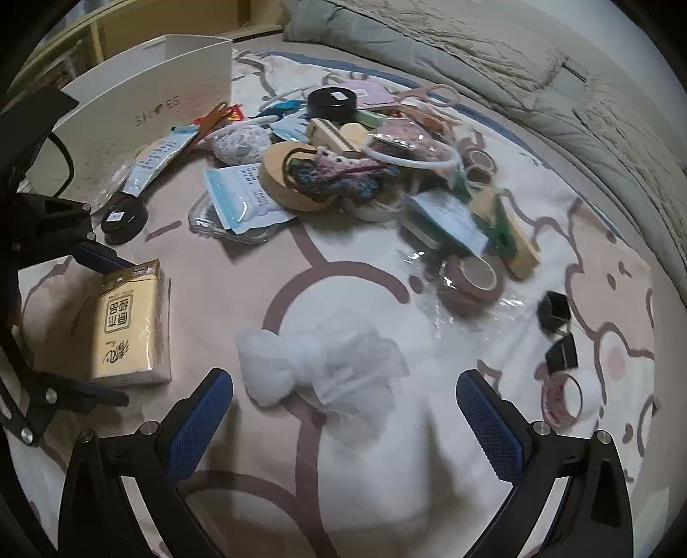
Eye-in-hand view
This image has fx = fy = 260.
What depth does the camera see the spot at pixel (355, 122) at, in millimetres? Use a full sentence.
The distance between the lens and the spot at pixel (355, 122) is 218 millimeters.
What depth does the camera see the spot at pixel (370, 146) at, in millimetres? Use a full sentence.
The distance between the lens and the spot at pixel (370, 146) is 186 millimeters.
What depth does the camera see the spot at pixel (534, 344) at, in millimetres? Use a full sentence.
The distance between the lens and the spot at pixel (534, 344) is 169 millimeters.
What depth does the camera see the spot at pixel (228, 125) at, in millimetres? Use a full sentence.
The distance between the lens and the spot at pixel (228, 125) is 203 millimeters.
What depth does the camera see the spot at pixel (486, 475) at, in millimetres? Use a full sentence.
The distance between the lens and the spot at pixel (486, 475) is 123 millimeters.
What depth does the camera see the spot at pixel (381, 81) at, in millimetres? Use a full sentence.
The distance between the lens and the spot at pixel (381, 81) is 309 millimeters.
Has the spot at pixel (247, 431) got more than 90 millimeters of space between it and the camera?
yep
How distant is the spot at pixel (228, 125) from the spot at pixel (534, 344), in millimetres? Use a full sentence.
The estimated distance from the spot at pixel (228, 125) to the spot at pixel (534, 344) is 336 millimeters.
